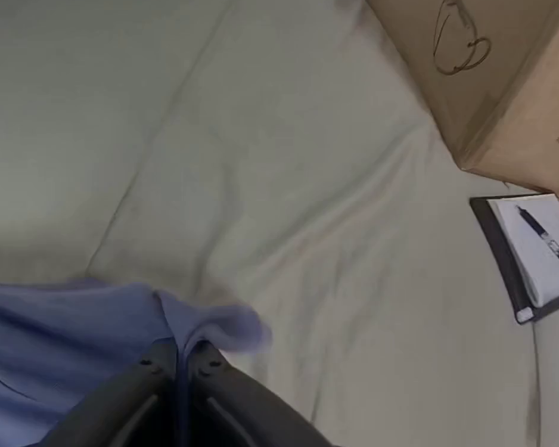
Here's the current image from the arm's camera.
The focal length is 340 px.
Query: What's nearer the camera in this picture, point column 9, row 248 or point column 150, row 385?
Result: Point column 150, row 385
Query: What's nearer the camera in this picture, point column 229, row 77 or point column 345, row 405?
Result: Point column 345, row 405
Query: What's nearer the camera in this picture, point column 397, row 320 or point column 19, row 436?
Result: Point column 19, row 436
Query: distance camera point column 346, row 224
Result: 13.0 in
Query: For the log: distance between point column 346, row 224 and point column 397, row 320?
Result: 4.0 in
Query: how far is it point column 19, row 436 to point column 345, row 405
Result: 9.4 in
